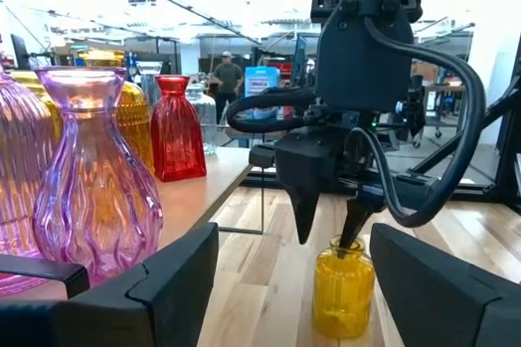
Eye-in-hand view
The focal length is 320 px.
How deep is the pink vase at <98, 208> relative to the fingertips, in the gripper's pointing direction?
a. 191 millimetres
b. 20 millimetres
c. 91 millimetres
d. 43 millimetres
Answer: d
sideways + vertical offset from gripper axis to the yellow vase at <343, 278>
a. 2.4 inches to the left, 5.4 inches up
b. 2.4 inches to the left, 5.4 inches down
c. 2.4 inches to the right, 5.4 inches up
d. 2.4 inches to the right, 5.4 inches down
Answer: d
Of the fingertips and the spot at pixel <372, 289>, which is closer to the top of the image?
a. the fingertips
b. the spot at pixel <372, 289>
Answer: a
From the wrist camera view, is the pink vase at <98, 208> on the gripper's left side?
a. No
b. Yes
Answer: b
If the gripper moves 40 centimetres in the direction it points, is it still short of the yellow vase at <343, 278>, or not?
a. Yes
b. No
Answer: b
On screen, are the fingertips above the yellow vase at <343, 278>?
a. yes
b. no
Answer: a
